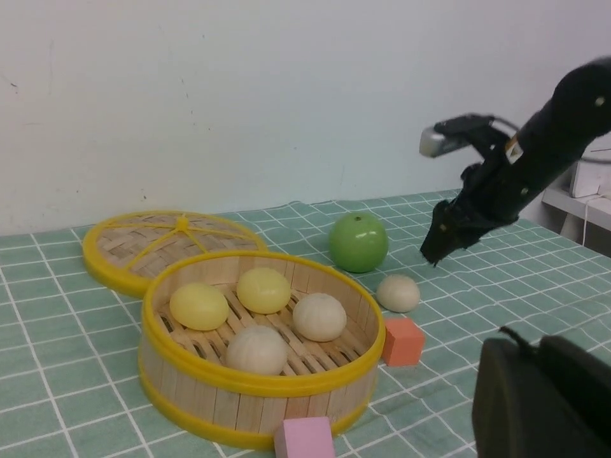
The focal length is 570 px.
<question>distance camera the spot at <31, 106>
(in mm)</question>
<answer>670 mm</answer>
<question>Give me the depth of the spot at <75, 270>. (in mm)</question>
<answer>644 mm</answer>
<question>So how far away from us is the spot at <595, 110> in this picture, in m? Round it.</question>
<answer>0.48 m</answer>
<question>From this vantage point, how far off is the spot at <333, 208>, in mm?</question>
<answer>968 mm</answer>
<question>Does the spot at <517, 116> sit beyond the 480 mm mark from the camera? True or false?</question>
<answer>True</answer>
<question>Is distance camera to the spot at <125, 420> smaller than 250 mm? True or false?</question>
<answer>False</answer>
